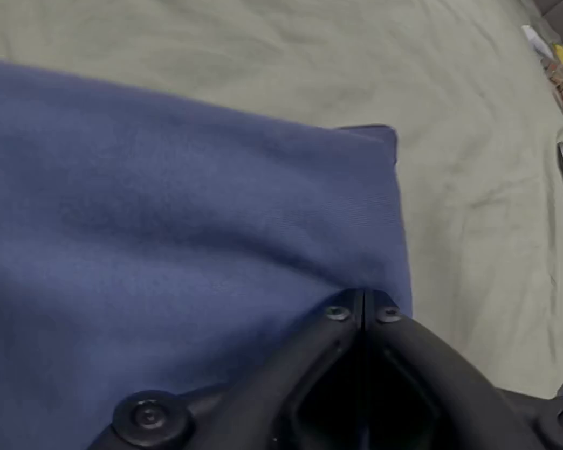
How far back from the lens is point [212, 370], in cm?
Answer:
10.9
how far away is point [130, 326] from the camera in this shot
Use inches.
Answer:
3.9
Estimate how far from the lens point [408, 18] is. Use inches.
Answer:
8.4
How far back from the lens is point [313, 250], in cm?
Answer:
11.5
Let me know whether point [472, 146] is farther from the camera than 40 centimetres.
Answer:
no
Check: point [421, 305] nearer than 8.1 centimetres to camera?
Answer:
no
